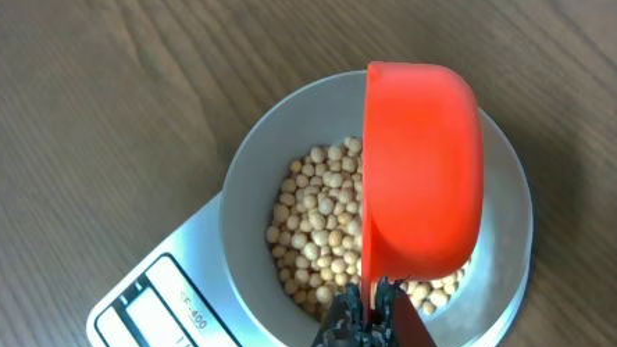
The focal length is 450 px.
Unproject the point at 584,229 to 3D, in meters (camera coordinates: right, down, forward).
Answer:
(0.151, 0.031, 0.232)

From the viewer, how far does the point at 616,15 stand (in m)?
0.266

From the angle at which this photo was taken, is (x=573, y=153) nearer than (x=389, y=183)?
No

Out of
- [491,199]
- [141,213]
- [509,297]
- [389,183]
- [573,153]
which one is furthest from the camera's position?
[141,213]

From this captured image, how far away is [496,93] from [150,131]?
217 millimetres

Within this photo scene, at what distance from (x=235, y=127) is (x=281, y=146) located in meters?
0.089

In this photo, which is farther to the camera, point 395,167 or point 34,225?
point 34,225

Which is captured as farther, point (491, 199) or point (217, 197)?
point (217, 197)

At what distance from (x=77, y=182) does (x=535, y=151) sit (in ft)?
0.913

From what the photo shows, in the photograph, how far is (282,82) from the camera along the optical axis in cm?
29.1

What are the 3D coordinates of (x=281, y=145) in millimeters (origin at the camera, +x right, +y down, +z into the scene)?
(-12, -13, 205)

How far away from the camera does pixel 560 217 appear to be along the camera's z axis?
23.6 cm

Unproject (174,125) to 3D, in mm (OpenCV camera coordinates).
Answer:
(-84, -30, 295)

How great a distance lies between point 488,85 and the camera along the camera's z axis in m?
0.267

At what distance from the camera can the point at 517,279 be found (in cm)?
15.5

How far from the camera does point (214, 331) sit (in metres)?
0.231

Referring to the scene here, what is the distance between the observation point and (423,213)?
3.89 inches

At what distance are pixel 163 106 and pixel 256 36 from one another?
0.076 metres

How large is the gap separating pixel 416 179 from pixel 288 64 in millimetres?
212

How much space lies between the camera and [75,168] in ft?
0.975

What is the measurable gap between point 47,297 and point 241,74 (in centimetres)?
17.3

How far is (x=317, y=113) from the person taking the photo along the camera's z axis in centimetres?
20.1

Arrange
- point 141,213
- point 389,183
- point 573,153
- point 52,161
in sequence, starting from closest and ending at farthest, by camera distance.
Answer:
point 389,183 → point 573,153 → point 141,213 → point 52,161
